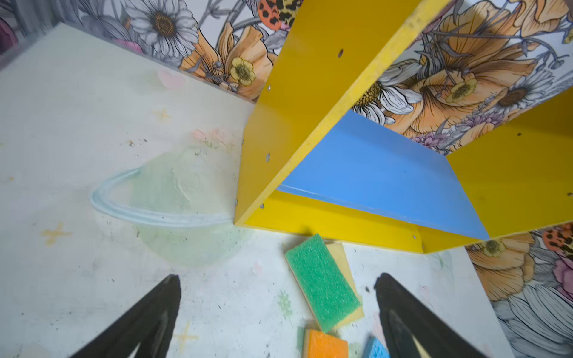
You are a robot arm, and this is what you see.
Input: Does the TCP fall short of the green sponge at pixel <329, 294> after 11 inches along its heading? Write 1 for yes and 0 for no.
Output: 0
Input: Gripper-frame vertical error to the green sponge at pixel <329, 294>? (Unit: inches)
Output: down by 8.2 inches
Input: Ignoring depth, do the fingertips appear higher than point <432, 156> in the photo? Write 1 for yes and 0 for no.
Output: 0
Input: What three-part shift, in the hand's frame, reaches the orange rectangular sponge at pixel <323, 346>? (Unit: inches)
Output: right by 2.6 inches / down by 9.8 inches / forward by 3.6 inches
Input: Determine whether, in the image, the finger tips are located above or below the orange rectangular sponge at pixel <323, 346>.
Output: above
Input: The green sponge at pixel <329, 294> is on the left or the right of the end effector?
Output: right
